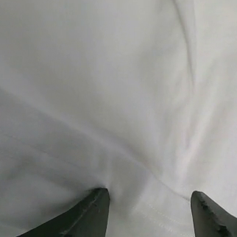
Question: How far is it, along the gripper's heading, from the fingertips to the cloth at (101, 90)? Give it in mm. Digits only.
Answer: 31

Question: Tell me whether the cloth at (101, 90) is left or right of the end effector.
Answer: left

